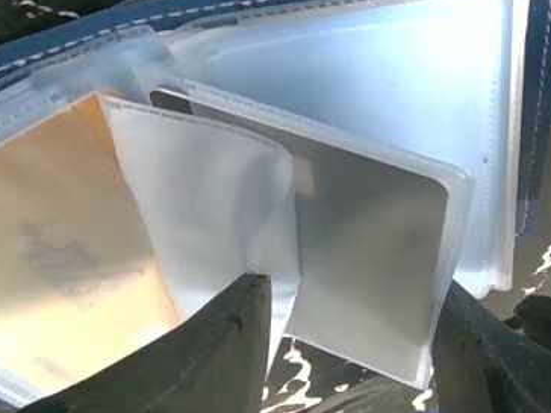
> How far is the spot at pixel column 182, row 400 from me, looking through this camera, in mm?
80 millimetres
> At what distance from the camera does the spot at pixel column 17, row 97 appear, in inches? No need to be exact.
5 inches
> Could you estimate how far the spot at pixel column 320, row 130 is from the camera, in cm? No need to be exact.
11 centimetres
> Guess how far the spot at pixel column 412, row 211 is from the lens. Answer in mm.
110 millimetres
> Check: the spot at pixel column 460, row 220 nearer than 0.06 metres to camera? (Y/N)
N
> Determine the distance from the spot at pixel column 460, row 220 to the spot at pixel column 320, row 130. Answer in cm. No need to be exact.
3 centimetres
